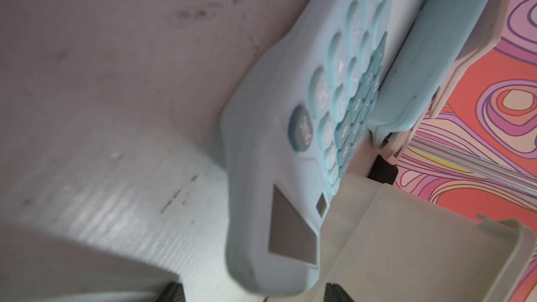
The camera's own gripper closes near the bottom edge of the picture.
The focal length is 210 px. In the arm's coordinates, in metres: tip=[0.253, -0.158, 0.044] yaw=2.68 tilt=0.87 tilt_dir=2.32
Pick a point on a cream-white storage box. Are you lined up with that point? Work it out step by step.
Cream-white storage box: at (398, 269)
Spot straight below the gripper: (219, 249)
Error right in the image: about 0.109 m
Error up in the image: about -0.070 m
Image right, in the arm's axes = (cos(yaw), sin(yaw)) = (cos(2.68), sin(2.68)) = (-0.895, 0.445)
Image up, in the arm's axes = (-sin(yaw), cos(yaw)) = (-0.445, -0.895)
Move = error right * image right + error up * image up = 0.109 * (-0.895, 0.445) + (-0.070) * (-0.445, -0.895) = (-0.066, 0.111) m
Target = tip + move = (0.253, -0.158) + (-0.066, 0.111) = (0.187, -0.047) m
Distance to move = sqrt((-0.066)^2 + 0.111^2) = 0.129 m
Lined up (within 0.02 m)? 0.129 >= 0.02, so no
